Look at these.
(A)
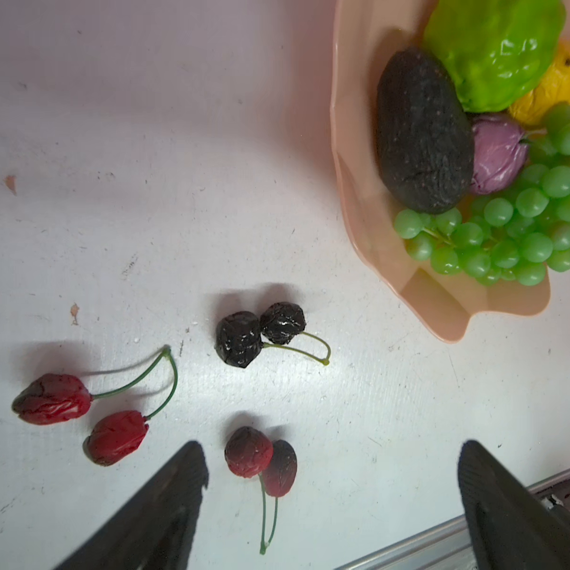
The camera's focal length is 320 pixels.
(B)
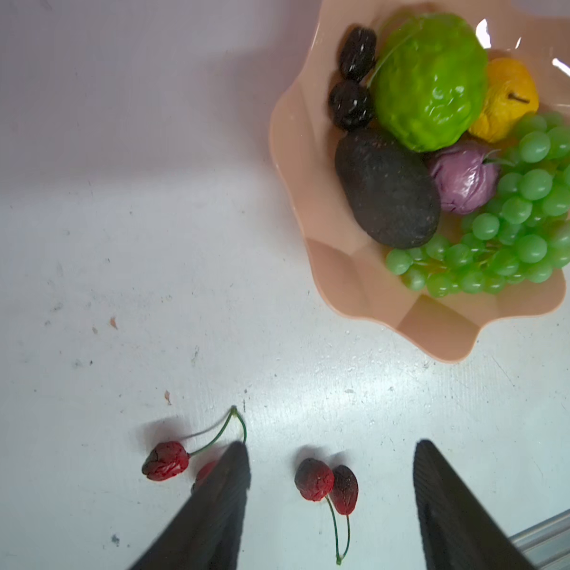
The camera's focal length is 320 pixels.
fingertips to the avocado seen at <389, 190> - Right: 4.0 cm; up: 4.4 cm; forward: 14.5 cm
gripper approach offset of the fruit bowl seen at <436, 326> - 13.2 cm
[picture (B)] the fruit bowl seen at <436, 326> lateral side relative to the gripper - Right
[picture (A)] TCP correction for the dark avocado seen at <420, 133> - Right: 5.2 cm; up: 7.6 cm
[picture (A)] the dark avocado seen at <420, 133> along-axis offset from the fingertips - 13.0 cm
